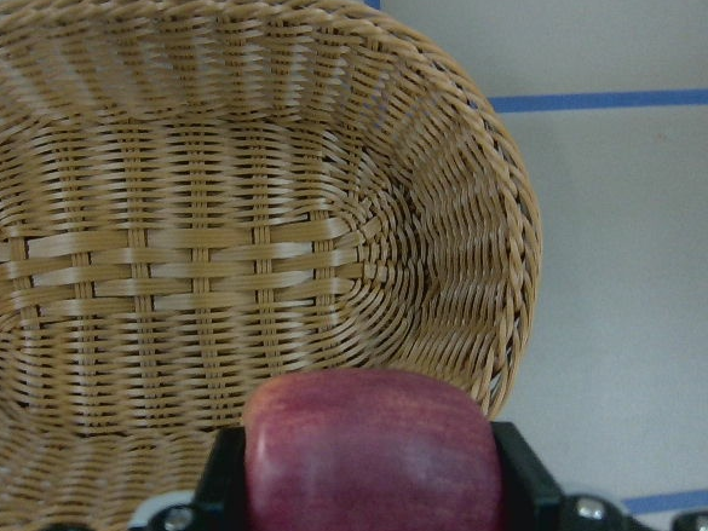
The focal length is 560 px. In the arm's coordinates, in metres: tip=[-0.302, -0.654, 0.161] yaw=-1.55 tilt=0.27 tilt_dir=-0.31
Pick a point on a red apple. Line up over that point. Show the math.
Red apple: at (360, 454)
Where the gripper would land: (364, 451)
Gap right in the image ≈ -0.006 m
Gap up in the image ≈ 0.007 m
Image right, in the arm's axes = (cos(yaw), sin(yaw)) = (cos(-1.55), sin(-1.55)) = (0.021, -1.000)
Image up, in the arm's axes = (-sin(yaw), cos(yaw)) = (1.000, 0.021)
Move = gap right · image right + gap up · image up = -0.006 · (0.021, -1.000) + 0.007 · (1.000, 0.021) = (0.007, 0.006) m
Target = tip + move = (-0.302, -0.654) + (0.007, 0.006) = (-0.295, -0.648) m
Distance to move = √(0.007² + 0.006²) = 0.009 m
Lined up to begin with (within 0.02 m)? 0.009 < 0.02, so yes
